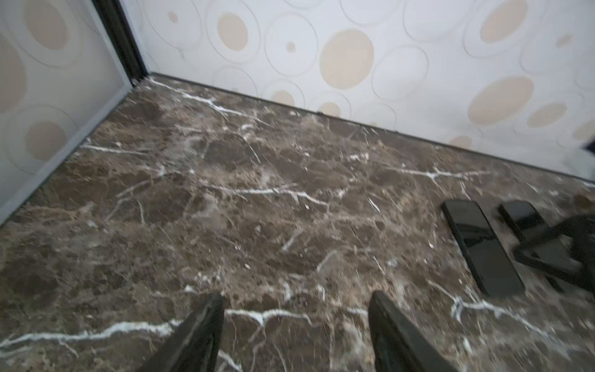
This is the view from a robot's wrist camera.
How far does the hand have to reach forward to get level with the phone at pixel (x=482, y=247)? Roughly is fine. Tell me briefly. 20 cm or so.
Looking at the image, is the phone at pixel (x=482, y=247) situated on the gripper's left or right? Tell me briefly. Right, judging by the image.
